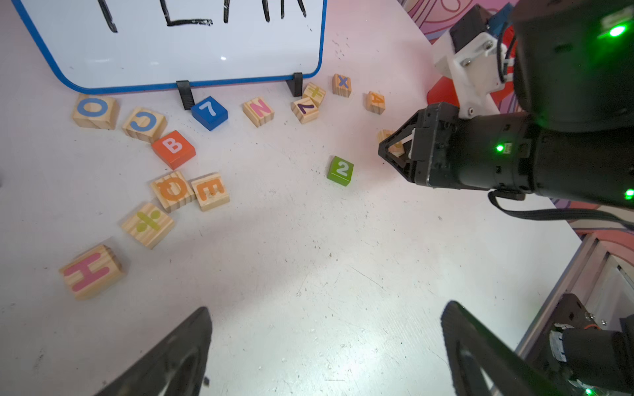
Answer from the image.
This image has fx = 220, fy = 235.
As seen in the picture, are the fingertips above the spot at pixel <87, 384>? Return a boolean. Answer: True.
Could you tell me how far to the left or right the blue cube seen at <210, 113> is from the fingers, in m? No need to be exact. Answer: Maybe 0.13 metres left.
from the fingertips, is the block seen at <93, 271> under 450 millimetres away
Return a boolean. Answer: True
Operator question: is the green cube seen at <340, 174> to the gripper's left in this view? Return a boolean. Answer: False
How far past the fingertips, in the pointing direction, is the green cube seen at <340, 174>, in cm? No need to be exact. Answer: Approx. 21 centimetres.
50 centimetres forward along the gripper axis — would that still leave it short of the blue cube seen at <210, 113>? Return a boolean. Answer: False
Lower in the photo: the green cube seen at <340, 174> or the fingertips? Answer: In the photo, the fingertips appear lower than the green cube seen at <340, 174>.
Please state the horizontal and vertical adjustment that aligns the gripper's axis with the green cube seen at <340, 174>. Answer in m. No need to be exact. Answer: It's 0.03 metres right and 0.02 metres down.
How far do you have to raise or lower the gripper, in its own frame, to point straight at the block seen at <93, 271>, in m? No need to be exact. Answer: You'd move 0.04 metres down.
